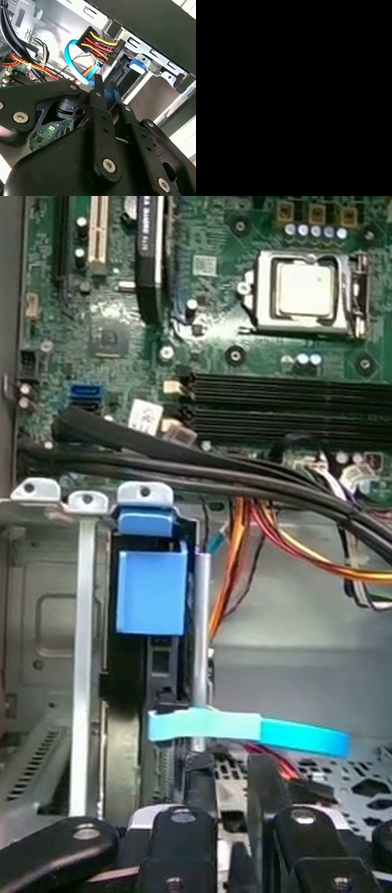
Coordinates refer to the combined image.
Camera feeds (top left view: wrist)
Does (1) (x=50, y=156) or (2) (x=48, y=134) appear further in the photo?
(2) (x=48, y=134)

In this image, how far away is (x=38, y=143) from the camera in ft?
1.385

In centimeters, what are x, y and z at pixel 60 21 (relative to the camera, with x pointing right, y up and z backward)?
(-7.0, 14.1, -29.2)

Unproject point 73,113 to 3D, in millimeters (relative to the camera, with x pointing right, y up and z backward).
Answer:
(-17, -10, -110)

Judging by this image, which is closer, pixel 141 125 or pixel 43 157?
pixel 43 157

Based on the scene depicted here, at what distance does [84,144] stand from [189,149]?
459 millimetres

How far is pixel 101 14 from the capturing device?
13.6cm

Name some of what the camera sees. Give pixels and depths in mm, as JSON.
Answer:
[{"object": "black connector", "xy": [115, 53], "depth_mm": 137}]

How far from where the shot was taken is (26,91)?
0.276ft

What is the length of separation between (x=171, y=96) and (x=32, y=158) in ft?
0.588

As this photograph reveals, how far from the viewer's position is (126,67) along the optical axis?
0.176 m

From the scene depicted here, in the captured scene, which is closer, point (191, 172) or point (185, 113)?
point (191, 172)

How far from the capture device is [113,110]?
12.8 centimetres

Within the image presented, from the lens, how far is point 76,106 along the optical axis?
0.356 ft

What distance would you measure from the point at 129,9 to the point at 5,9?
0.130 meters

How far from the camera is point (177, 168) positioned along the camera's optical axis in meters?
0.092

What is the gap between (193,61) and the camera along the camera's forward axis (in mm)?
151
